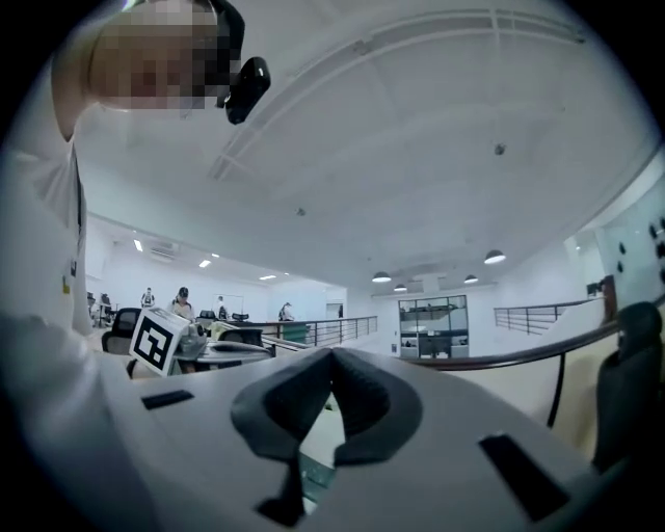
Question: Who is nearer to the camera, the spot at (x=419, y=219) or the spot at (x=390, y=164)?
Answer: the spot at (x=390, y=164)

Question: Guess how far the spot at (x=320, y=188) is from the lens.
Answer: 2.85 m

Question: Camera-to-spot at (x=300, y=125) range?
Answer: 1.68 m

Question: checking depth order, the spot at (x=230, y=253) or the spot at (x=403, y=214) nearer the camera?
Answer: the spot at (x=230, y=253)

